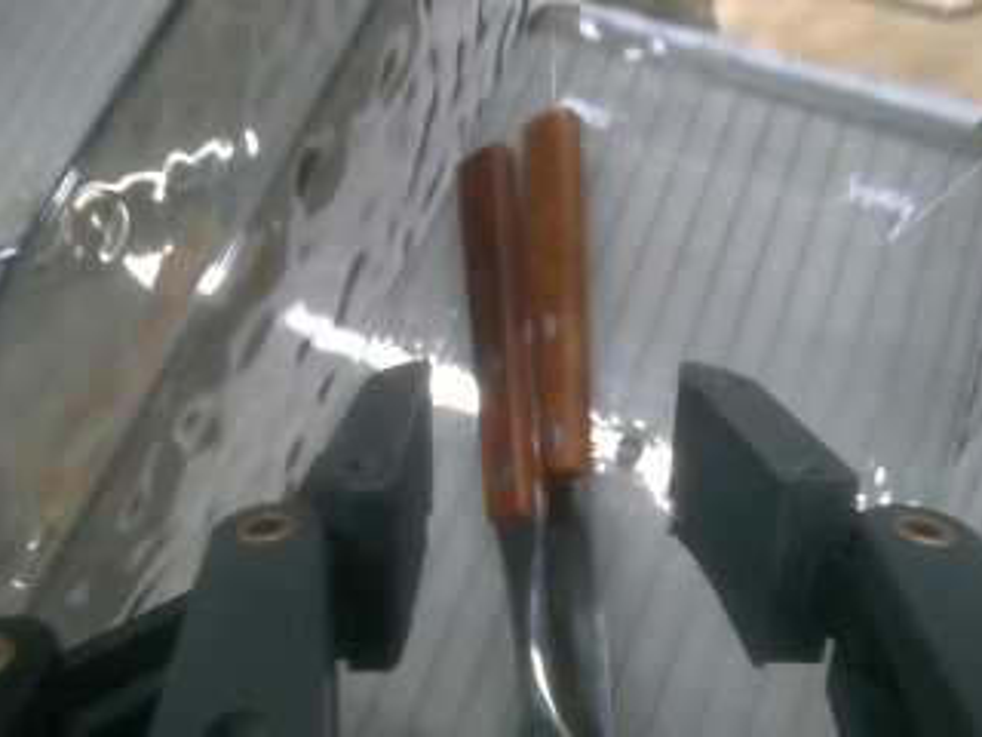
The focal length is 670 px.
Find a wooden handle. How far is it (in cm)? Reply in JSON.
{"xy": [486, 173], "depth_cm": 18.2}
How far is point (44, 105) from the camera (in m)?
0.21
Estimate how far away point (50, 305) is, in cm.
11.9
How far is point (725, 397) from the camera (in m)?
0.09
